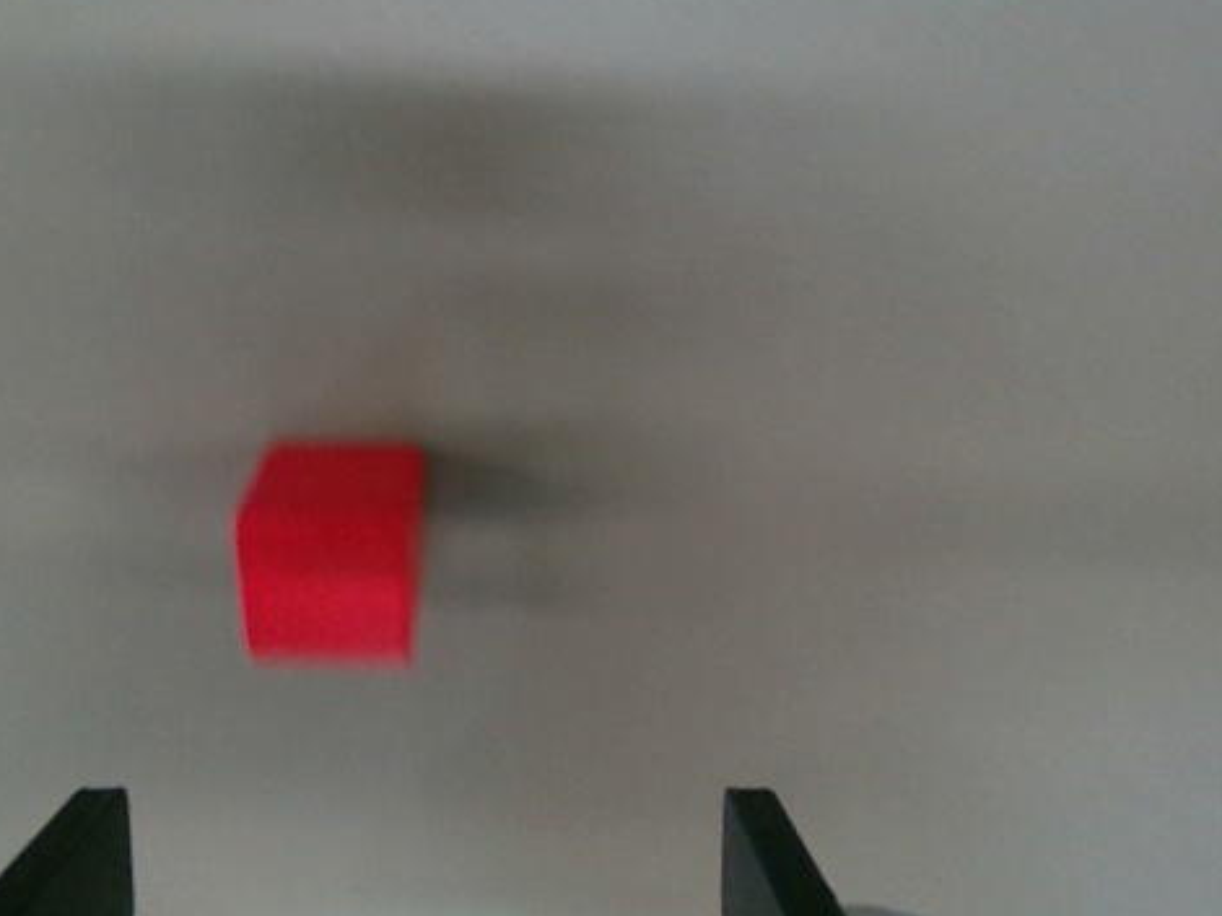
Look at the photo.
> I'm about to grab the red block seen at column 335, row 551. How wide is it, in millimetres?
51 millimetres
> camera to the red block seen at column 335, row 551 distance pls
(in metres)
0.276 metres
